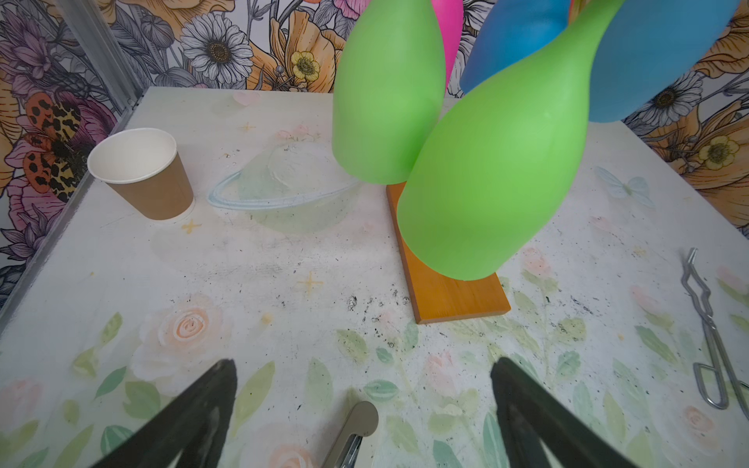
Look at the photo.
In tool terms, how much left/right and up/down until the tool tip points at the paper cup at pixel (134, 161)?
A) right 11.5 inches / up 0.2 inches
B) left 11.5 inches / up 0.2 inches
B) left 11.5 inches / up 0.2 inches
Along the approach direction, how far is the paper cup at pixel (134, 161) past the fingertips?
A) 1.4 inches
B) 2.7 inches
C) 11.0 inches
D) 5.5 inches
C) 11.0 inches
